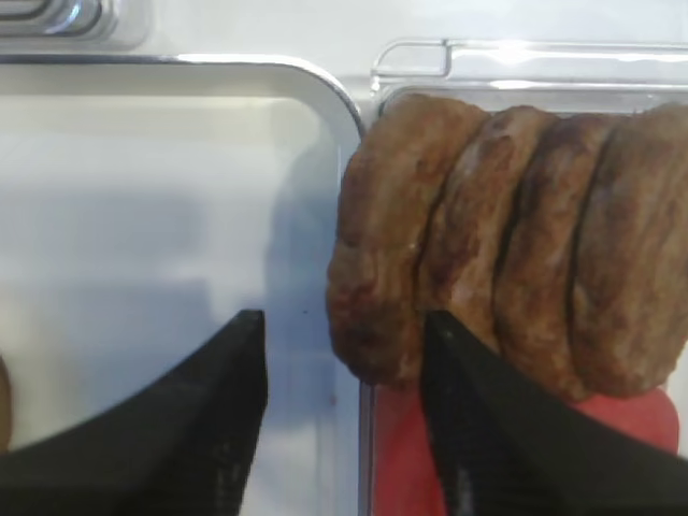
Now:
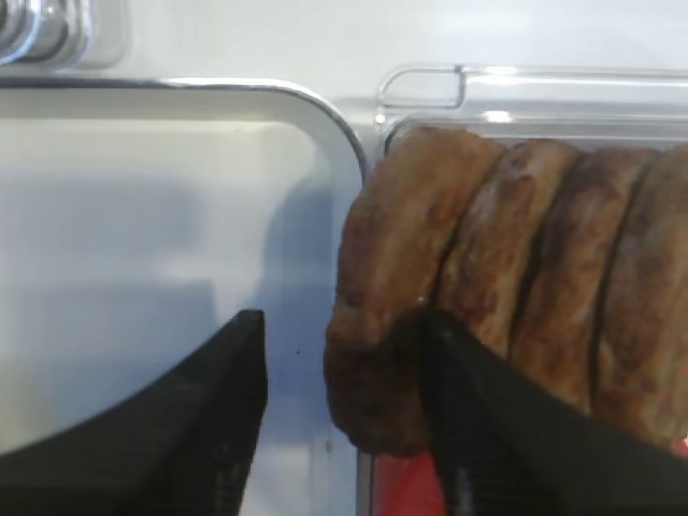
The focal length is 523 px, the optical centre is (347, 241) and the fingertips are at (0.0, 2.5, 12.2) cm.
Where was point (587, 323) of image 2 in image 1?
[562, 266]
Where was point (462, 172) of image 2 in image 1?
[449, 132]
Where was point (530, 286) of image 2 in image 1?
[510, 235]
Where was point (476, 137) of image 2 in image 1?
[462, 103]
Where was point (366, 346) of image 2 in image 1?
[363, 281]
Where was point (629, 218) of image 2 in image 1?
[599, 173]
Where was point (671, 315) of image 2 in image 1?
[636, 257]
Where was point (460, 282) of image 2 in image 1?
[447, 230]
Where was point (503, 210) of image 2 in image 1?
[485, 165]
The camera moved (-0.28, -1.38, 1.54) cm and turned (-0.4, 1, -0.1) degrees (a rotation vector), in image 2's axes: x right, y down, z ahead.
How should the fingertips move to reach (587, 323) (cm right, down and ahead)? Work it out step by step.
Match in image 1: (562, 266)
Lens distortion: small
Corrected for the turn = (562, 266) rotated by (0.4, -1, 0.1) degrees = (551, 263)
Shift in y = 263 − 323 = -60 px
Pixels from centre = 263 − 241 = 22 px
Depth = (focal length × move down − pixels from centre × move ahead) / shift = (523 × (-1.38) − 22 × 1.54) / (-60) = (-721.74 − 33.88) / (-60) = -755.62 / (-60) = 12.6 cm
Right of the camera = (x − centre x) × depth / focal length = (587 − 347) × 12.6 / 523 = 5.8 cm
Down from the camera = (y − centre y) × depth / focal length = (323 − 241) × 12.6 / 523 = 2.0 cm
From the fingertips = (right, down, depth) − fingertips = (5.8, 2.0, 12.6) − (0.0, 2.5, 12.2) = (5.8, -0.5, 0.4) cm
Between the fingers? no
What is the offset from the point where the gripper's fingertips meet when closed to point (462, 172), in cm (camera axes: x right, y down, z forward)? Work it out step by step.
Match in image 1: (449, 132)
Lens distortion: small
Corrected for the turn = (449, 132) rotated by (0.4, -1, 0.1) degrees = (440, 129)
Shift in y = 129 − 172 = -43 px
Pixels from centre = 129 − 241 = -112 px
Depth = (focal length × move down − pixels from centre × move ahead) / shift = (523 × (-1.38) − (-112) × 1.54) / (-43) = (-721.74 − (-172.48)) / (-43) = -549.26 / (-43) = 12.8 cm
Right of the camera = (x − centre x) × depth / focal length = (462 − 347) × 12.8 / 523 = 2.8 cm
Down from the camera = (y − centre y) × depth / focal length = (172 − 241) × 12.8 / 523 = -1.7 cm
From the fingertips = (right, down, depth) − fingertips = (2.8, -1.7, 12.8) − (0.0, 2.5, 12.2) = (2.8, -4.2, 0.6) cm
Between the fingers? no
